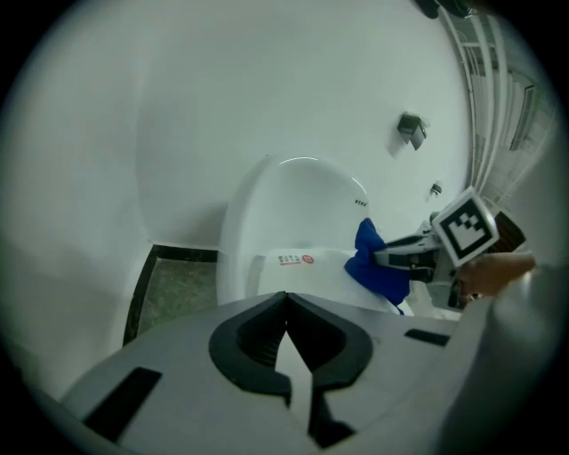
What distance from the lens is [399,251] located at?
0.164 m

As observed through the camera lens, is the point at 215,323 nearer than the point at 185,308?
Yes

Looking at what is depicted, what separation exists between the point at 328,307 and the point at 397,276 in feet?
0.645

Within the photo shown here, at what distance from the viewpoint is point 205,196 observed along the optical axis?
465 mm

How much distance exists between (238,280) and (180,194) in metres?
0.464

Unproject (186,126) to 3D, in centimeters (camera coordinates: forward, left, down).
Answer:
(30.3, 30.7, -31.5)

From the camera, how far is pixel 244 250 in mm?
176

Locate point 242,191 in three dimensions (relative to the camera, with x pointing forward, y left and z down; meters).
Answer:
(0.204, 0.067, -0.057)

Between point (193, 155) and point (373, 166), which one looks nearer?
point (193, 155)

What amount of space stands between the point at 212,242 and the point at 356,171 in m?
0.789

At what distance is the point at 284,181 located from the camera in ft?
0.714

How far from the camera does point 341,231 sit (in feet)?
1.109

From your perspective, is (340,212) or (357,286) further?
(340,212)

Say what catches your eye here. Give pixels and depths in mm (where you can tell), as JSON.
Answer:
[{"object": "lid", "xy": [311, 271], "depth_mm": 212}, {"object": "cloth", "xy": [373, 267], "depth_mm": 213}, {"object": "wall", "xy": [411, 131]}]

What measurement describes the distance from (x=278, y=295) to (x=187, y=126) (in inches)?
20.41

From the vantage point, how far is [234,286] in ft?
0.508

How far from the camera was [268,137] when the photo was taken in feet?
1.346

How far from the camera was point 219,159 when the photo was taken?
405 millimetres
